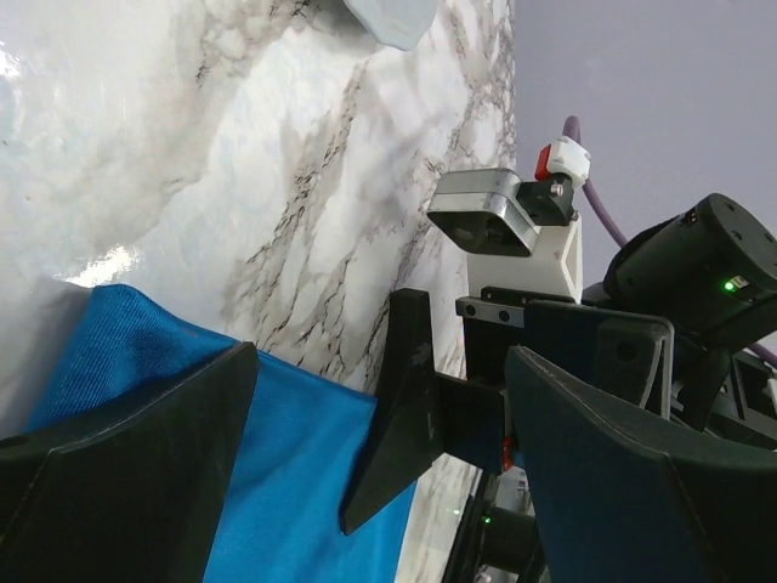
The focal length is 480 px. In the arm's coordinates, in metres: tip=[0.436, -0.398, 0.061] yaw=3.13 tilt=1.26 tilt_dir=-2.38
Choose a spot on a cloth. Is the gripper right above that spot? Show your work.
Cloth: at (279, 533)
Spot straight below the gripper: (267, 344)
Offset right in the image ≈ 0.001 m
Offset up in the image ≈ -0.073 m
Image right, in the arm's axes = (cos(yaw), sin(yaw)) = (cos(3.13), sin(3.13)) = (-1.000, 0.012)
Image up, in the arm's axes = (-sin(yaw), cos(yaw)) = (-0.012, -1.000)
Move = offset right * image right + offset up * image up = 0.001 * (-1.000, 0.012) + (-0.073) * (-0.012, -1.000) = (0.000, 0.073) m
Target = tip + move = (0.436, -0.398) + (0.000, 0.073) = (0.436, -0.325) m
Length of the move = sqrt(0.000^2 + 0.073^2) = 0.073 m
Lined up (within 0.02 m)? 0.073 >= 0.02, so no
